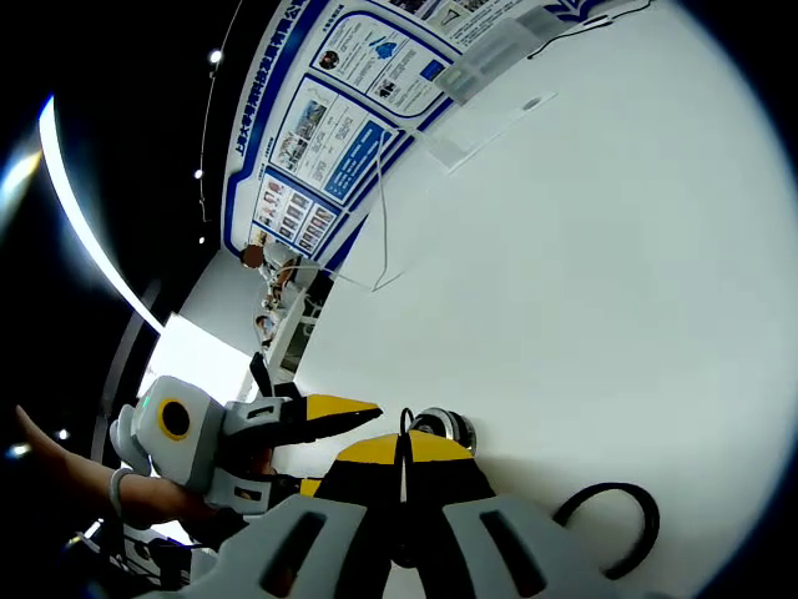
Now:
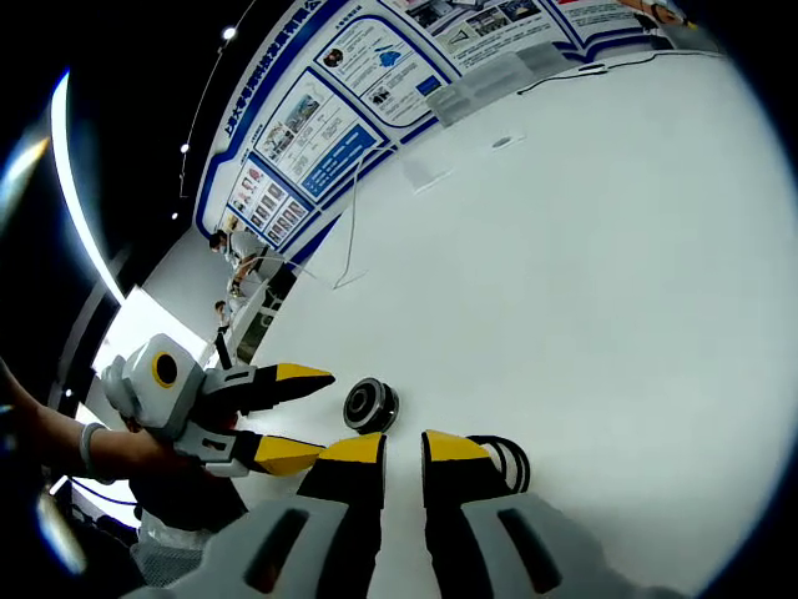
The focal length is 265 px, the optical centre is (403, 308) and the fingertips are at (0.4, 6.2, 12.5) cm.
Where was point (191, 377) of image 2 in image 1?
[207, 420]
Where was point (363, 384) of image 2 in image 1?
[425, 417]
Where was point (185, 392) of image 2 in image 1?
[203, 439]
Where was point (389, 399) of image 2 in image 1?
[464, 435]
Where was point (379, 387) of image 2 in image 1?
[448, 419]
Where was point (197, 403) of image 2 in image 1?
[221, 446]
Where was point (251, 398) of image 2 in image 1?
[281, 437]
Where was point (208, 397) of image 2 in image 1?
[232, 438]
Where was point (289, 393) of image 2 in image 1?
[327, 429]
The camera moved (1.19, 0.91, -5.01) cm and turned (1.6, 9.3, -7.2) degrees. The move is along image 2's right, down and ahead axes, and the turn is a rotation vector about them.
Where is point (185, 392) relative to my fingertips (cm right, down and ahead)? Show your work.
In image 1: (203, 439)
Lens distortion: noticeable, but triangulation still works here
Without the rotation = (203, 439) rotated by (-1.6, -9.3, 7.2) degrees = (102, 437)
Shift in x = 102 - 185 = -83 px
Pixels from centre = 102 - 403 = -301 px
Depth = (focal length × move right - pixels from centre × move ahead) / shift = (265 × 1.19 - (-301) × (-5.01)) / (-83) = (315.35 - 1508.01) / (-83) = -1192.66 / (-83) = 14.4 cm
Right of the camera ≈ -16.9 cm
Down from the camera ≈ 6.5 cm
From the fingertips = (right, down, depth) - fingertips = (-16.9, 6.5, 14.4) - (0.4, 6.2, 12.5) = (-17.3, 0.3, 1.9) cm
Between the fingers? no
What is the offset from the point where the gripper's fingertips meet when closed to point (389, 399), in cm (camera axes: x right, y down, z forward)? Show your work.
In image 1: (464, 435)
Lens distortion: too large to triangulate
Estimated depth ≈ 17.5 cm
Right of the camera ≈ -1.0 cm
Down from the camera ≈ 6.3 cm
From the fingertips = (right, down, depth) - fingertips = (-1.0, 6.3, 17.5) - (0.4, 6.2, 12.5) = (-1.4, 0.1, 5.0) cm
Between the fingers? no
